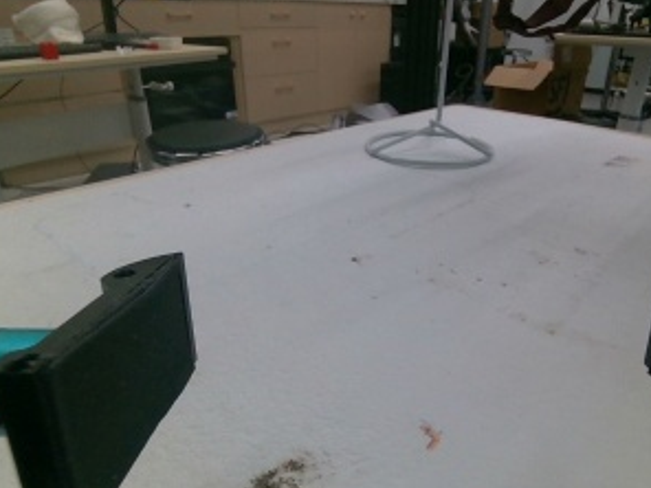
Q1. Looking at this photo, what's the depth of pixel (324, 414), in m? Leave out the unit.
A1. 0.184

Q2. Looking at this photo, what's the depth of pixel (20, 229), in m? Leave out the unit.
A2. 0.346

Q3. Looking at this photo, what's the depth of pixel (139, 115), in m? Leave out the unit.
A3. 1.969

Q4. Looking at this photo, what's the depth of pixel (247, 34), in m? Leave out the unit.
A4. 2.795

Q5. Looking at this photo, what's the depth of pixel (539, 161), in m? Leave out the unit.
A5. 0.474

